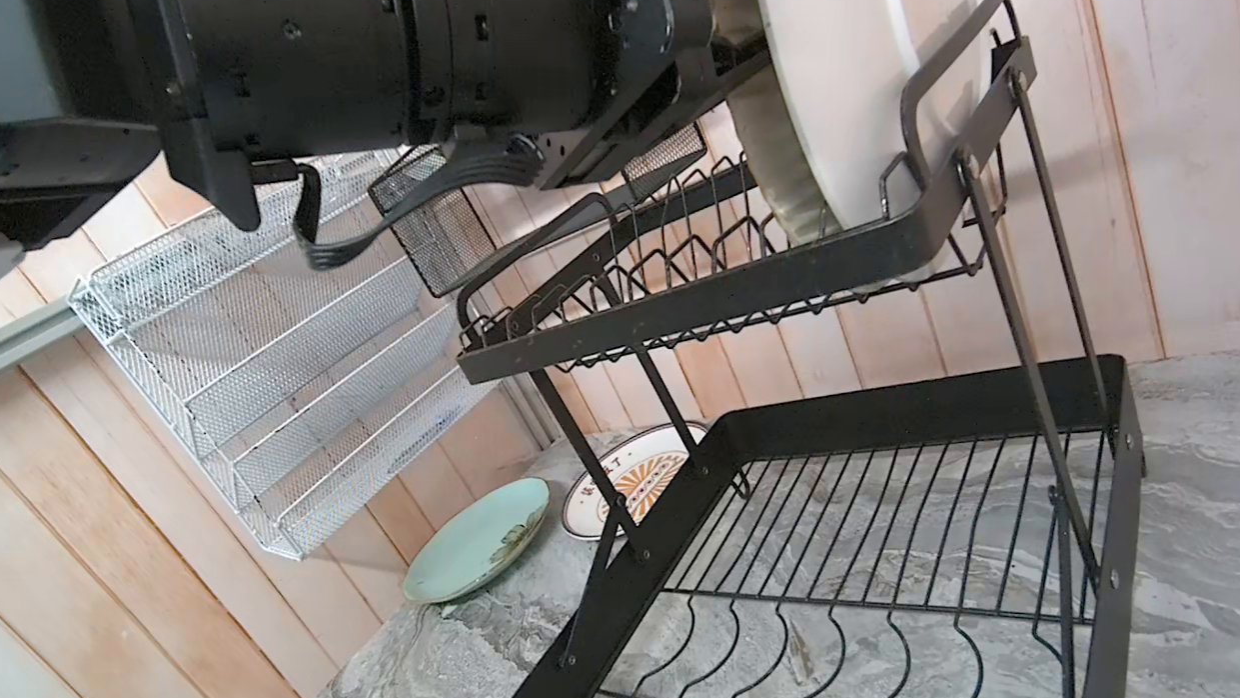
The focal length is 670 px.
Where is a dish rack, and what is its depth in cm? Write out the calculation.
Position in the image: (297, 372)
Edge pixels: (175, 434), (402, 253)
Span in the image = √((402 - 175)² + (434 - 253)²) = 290 px
Physical span ≈ 29.2 cm
Distance from the camera = focal length × physical span / span in the image = 670 × 29.2 / 290 = 67.5 cm
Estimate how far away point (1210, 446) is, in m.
0.389
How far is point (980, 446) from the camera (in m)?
0.486
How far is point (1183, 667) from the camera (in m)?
0.303
